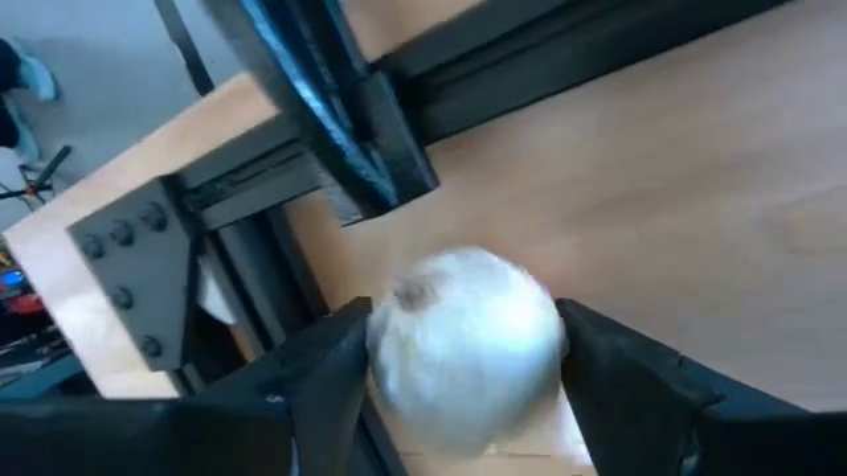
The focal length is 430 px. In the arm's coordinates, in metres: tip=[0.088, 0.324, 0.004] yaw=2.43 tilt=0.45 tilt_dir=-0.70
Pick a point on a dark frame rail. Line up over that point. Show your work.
Dark frame rail: pixel (336, 107)
Where the gripper would land: (466, 317)
Error right in the picture ≈ -0.020 m
Error up in the picture ≈ 0.051 m
Picture right, in the arm's axes = (cos(yaw), sin(yaw)) = (cos(2.43), sin(2.43)) = (-0.757, 0.653)
Picture up, in the arm's axes = (-sin(yaw), cos(yaw)) = (-0.653, -0.757)
Move = error right * picture right + error up * picture up = -0.020 * (-0.757, 0.653) + 0.051 * (-0.653, -0.757) = (-0.018, -0.052) m
New position = tip + move = (0.088, 0.324) + (-0.018, -0.052) = (0.070, 0.272) m
Distance to move = sqrt((-0.018)^2 + (-0.052)^2) = 0.055 m
Lined up to begin with (within 0.02 m)? 0.055 >= 0.02, so no
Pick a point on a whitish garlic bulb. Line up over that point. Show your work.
Whitish garlic bulb: pixel (466, 339)
Where the gripper would land: (466, 317)
Error right in the picture ≈ 0.008 m
Error up in the picture ≈ 0.009 m (measured parallel to the ground, though from here the point appears below the landing spot)
Picture right, in the arm's axes = (cos(yaw), sin(yaw)) = (cos(2.43), sin(2.43)) = (-0.757, 0.653)
Picture up, in the arm's axes = (-sin(yaw), cos(yaw)) = (-0.653, -0.757)
Move = error right * picture right + error up * picture up = 0.008 * (-0.757, 0.653) + 0.009 * (-0.653, -0.757) = (-0.012, -0.002) m
New position = tip + move = (0.088, 0.324) + (-0.012, -0.002) = (0.076, 0.322) m
Distance to move = sqrt((-0.012)^2 + (-0.002)^2) = 0.012 m
Lined up to begin with (within 0.02 m)? 0.012 < 0.02, so yes
